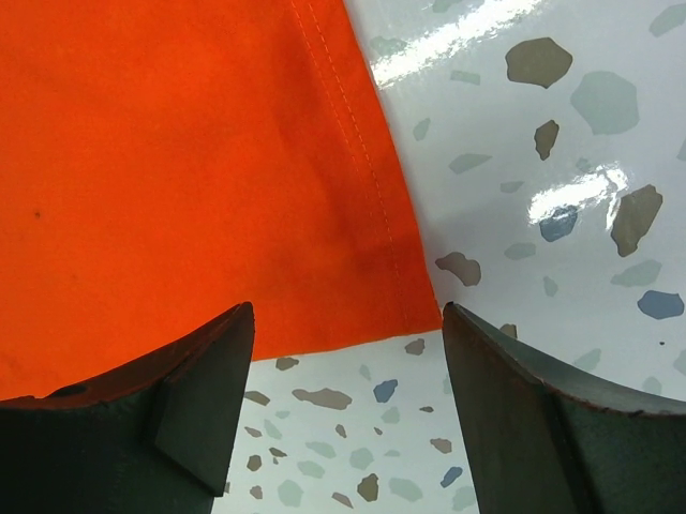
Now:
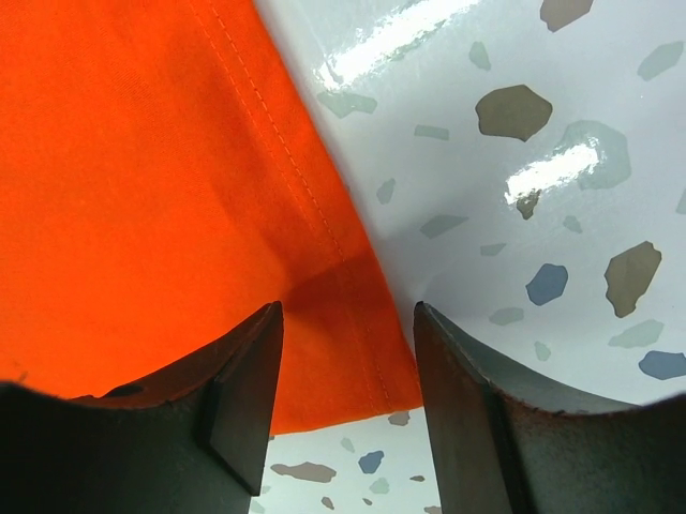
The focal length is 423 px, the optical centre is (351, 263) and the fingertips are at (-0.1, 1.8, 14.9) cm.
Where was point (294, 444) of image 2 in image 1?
[315, 368]
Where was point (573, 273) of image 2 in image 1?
[582, 212]
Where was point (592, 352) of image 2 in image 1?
[595, 290]
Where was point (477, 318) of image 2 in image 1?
[494, 252]
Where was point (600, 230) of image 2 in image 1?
[609, 173]
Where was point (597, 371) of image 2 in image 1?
[600, 308]
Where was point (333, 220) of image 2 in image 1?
[374, 154]
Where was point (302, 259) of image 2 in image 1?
[342, 188]
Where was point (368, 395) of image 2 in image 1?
[389, 317]
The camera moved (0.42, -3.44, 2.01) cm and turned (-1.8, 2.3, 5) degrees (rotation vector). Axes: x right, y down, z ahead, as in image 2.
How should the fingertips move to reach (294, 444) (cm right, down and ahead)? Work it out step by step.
Match in image 1: (315, 368)
Lens distortion: small
Without the rotation = (315, 368) rotated by (1.8, -2.3, -5) degrees = (307, 358)
Shift in y = 358 − 444 = -86 px
Pixels from centre = 358 − 263 = 95 px
Depth = (focal length × move down − pixels from centre × move ahead) ÷ shift = (423 × (-3.44) − 95 × 2.01) ÷ (-86) = (-1455.12 − 190.95) ÷ (-86) = -1646.07 ÷ (-86) = 19.1 cm
Right of the camera = (x − centre x) × depth ÷ focal length = (294 − 351) × 19.1 ÷ 423 = -2.6 cm
Down from the camera = (y − centre y) × depth ÷ focal length = (444 − 263) × 19.1 ÷ 423 = 8.2 cm
Offset = (right, down, depth) − fingertips = (-2.6, 8.2, 19.1) − (-0.1, 1.8, 14.9) = (-2.5, 6.4, 4.2) cm
Between the fingers? no
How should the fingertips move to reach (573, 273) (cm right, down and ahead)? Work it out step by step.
Match in image 1: (582, 212)
Lens distortion: small
Without the rotation = (582, 212) rotated by (1.8, -2.3, -5) degrees = (556, 181)
Shift in y = 181 − 273 = -92 px
Pixels from centre = 181 − 263 = -82 px
Depth = (focal length × move down − pixels from centre × move ahead) ÷ shift = (423 × (-3.44) − (-82) × 2.01) ÷ (-92) = (-1455.12 − (-164.82)) ÷ (-92) = -1290.3 ÷ (-92) = 14.0 cm
Right of the camera = (x − centre x) × depth ÷ focal length = (573 − 351) × 14.0 ÷ 423 = 7.3 cm
Down from the camera = (y − centre y) × depth ÷ focal length = (273 − 263) × 14.0 ÷ 423 = 0.3 cm
Offset = (right, down, depth) − fingertips = (7.3, 0.3, 14.0) − (-0.1, 1.8, 14.9) = (7.4, -1.5, -0.9) cm
Between the fingers? no
